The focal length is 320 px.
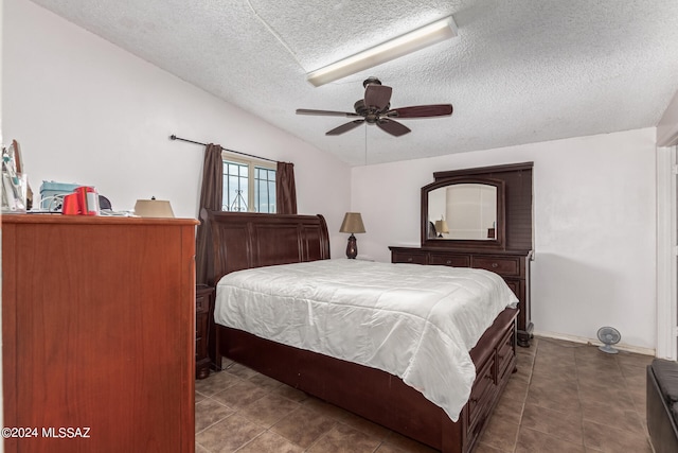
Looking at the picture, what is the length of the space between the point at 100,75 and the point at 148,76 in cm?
43

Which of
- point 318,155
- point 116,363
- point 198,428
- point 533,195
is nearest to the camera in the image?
point 116,363

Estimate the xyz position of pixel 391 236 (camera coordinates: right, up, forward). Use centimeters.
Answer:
(88, -16, 533)

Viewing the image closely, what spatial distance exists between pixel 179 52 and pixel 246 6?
3.31 ft

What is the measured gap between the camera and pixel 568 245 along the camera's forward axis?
385 cm

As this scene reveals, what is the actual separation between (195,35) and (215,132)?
1.16 meters

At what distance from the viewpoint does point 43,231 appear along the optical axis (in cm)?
93

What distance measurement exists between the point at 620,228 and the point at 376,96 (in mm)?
3269

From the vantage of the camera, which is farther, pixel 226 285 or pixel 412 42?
pixel 226 285

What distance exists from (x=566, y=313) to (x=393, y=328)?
3193mm

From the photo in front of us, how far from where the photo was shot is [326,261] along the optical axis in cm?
398

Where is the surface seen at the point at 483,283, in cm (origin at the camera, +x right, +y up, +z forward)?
(114, -45, 249)

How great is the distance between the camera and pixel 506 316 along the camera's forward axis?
267 cm

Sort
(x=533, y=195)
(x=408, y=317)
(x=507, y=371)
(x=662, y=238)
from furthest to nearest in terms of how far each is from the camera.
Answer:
(x=533, y=195) → (x=662, y=238) → (x=507, y=371) → (x=408, y=317)

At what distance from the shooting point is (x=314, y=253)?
14.4ft

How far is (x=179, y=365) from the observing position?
1.21 m

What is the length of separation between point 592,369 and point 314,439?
2770 mm

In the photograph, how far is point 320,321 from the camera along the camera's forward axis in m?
2.19

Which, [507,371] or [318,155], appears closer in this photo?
[507,371]

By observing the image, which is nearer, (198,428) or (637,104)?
(198,428)

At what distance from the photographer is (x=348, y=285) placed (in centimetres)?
230

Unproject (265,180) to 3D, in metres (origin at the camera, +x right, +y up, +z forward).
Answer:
(-1.01, 0.62, 4.33)

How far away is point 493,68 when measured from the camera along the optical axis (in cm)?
273
